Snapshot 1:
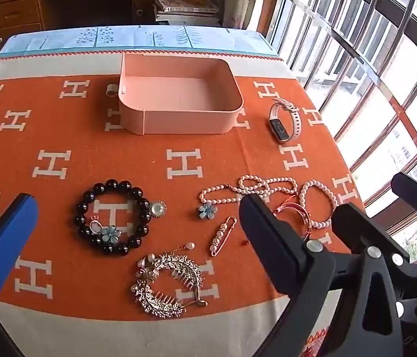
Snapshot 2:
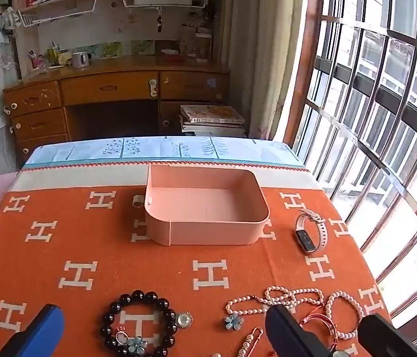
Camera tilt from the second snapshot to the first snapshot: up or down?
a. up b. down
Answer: b. down
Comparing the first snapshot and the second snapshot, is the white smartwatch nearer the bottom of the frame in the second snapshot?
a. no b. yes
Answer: b. yes
